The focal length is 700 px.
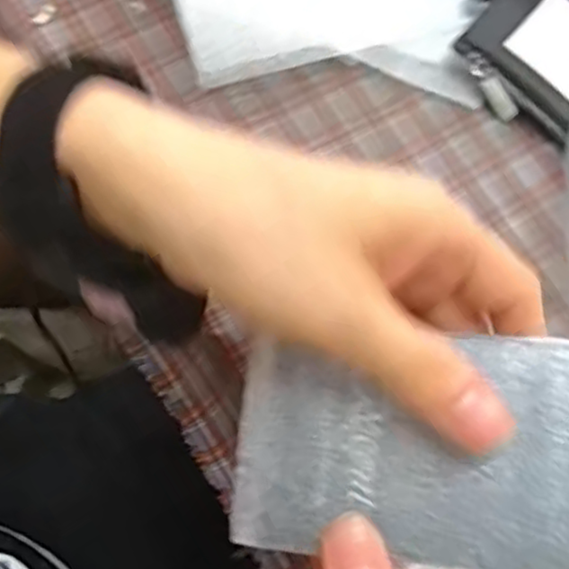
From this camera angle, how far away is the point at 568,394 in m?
0.213

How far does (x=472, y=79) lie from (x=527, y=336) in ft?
0.558

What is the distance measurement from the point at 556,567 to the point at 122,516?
33.8 centimetres

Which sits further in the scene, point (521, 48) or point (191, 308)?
point (521, 48)

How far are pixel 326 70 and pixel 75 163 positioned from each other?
17.8cm

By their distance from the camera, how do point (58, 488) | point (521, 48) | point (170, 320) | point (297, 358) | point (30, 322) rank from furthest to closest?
point (30, 322) > point (58, 488) > point (521, 48) > point (170, 320) > point (297, 358)

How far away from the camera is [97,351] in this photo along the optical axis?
672 millimetres

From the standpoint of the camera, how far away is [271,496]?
0.742 ft

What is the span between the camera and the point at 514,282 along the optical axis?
218mm

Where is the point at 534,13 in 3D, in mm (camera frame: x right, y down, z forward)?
(120, -129, 354)

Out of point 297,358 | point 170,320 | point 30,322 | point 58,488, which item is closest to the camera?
point 297,358

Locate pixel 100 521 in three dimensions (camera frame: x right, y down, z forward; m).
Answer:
(-0.127, 0.164, 0.466)

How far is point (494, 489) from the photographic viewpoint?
21.0 centimetres

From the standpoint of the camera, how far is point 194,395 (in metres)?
0.367

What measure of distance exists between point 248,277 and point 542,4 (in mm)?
252

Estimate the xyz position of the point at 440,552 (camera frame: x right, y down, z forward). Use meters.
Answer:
(0.048, 0.083, 0.211)

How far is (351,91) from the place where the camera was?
1.160 ft

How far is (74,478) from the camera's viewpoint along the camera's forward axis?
0.464 meters

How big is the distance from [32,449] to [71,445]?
0.085ft

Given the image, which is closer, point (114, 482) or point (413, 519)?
point (413, 519)

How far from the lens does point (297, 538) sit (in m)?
0.224

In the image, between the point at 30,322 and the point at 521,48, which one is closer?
the point at 521,48

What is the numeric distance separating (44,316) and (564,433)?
1.822ft
